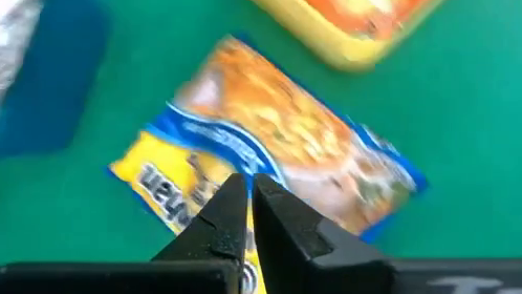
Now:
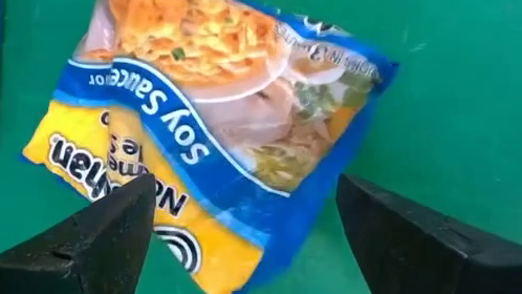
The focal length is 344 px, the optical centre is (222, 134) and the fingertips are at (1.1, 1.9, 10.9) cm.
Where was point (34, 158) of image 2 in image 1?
[121, 175]
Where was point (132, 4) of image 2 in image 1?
[245, 85]
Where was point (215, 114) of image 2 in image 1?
[298, 186]
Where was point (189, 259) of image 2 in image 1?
[249, 289]
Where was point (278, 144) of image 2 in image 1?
[337, 218]
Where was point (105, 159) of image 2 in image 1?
[185, 191]
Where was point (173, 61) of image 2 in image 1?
[273, 139]
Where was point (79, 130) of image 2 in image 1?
[167, 163]
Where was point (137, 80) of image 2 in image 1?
[243, 146]
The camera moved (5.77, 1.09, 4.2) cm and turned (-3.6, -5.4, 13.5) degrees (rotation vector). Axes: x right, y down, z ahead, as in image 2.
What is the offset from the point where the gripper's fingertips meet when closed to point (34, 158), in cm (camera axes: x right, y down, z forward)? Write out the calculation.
Same point in image 1: (121, 175)
Lens distortion: small
Corrected for the turn = (121, 175) rotated by (3.6, 5.4, -13.5) degrees = (165, 171)
Shift in x = 165 - 34 = 131 px
Pixels from centre = 165 - 222 = -57 px
Depth = (focal length * move right - pixels from centre * move ahead) / shift = (344 * 5.77 - (-57) * 4.2) / 131 = (1984.88 - (-239.4)) / 131 = 2224.28 / 131 = 17.0 cm
Right of the camera = (x - centre x) * depth / focal length = (34 - 222) * 17.0 / 344 = -9.3 cm
Down from the camera = (y - centre y) * depth / focal length = (158 - 134) * 17.0 / 344 = 1.2 cm
Offset = (right, down, depth) - fingertips = (-9.3, 1.2, 17.0) - (1.1, 1.9, 10.9) = (-10.4, -0.7, 6.1) cm
Between the fingers? no
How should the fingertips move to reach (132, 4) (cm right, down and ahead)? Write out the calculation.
Same point in image 1: (245, 85)
Lens distortion: small
Corrected for the turn = (245, 85) rotated by (3.6, 5.4, -13.5) degrees = (263, 54)
Shift in x = 263 - 132 = 131 px
Pixels from centre = 263 - 222 = 41 px
Depth = (focal length * move right - pixels from centre * move ahead) / shift = (344 * 5.77 - 41 * 4.2) / 131 = (1984.88 - 172.2) / 131 = 1812.68 / 131 = 13.8 cm
Right of the camera = (x - centre x) * depth / focal length = (132 - 222) * 13.8 / 344 = -3.6 cm
Down from the camera = (y - centre y) * depth / focal length = (4 - 134) * 13.8 / 344 = -5.2 cm
Offset = (right, down, depth) - fingertips = (-3.6, -5.2, 13.8) - (1.1, 1.9, 10.9) = (-4.7, -7.1, 2.9) cm
Between the fingers? no
